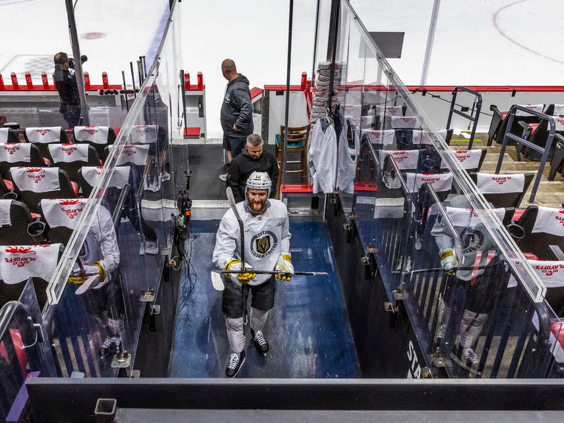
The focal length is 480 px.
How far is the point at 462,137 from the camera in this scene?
8894 millimetres

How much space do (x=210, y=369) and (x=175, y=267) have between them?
1.03 m

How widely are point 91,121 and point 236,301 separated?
4.78 m

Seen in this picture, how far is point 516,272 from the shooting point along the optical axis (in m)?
1.91

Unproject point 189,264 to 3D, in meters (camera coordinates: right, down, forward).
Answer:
(-0.97, 0.55, 5.01)

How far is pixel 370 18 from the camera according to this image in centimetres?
1604

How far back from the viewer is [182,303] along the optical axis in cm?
451

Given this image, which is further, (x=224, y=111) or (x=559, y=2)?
(x=559, y=2)

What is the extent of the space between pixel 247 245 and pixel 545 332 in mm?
2046

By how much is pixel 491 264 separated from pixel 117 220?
1.76 m

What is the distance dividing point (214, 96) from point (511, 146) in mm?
5961

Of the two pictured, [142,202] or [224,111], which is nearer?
[142,202]

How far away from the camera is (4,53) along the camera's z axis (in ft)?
41.2

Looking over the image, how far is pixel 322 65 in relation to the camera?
6.00 meters

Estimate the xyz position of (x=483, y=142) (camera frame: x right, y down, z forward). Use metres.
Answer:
(3.49, -1.21, 8.79)

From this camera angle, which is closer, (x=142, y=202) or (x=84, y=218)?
(x=84, y=218)

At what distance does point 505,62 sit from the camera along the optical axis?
13.8m

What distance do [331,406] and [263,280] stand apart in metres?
2.71

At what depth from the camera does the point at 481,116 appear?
31.3ft

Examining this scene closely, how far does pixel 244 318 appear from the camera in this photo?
12.4 ft

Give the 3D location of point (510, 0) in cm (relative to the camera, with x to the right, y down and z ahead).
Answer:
(849, -788, 1889)

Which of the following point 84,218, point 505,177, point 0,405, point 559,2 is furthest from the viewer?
point 559,2

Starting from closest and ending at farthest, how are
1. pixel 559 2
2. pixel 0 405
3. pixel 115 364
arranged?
1. pixel 0 405
2. pixel 115 364
3. pixel 559 2
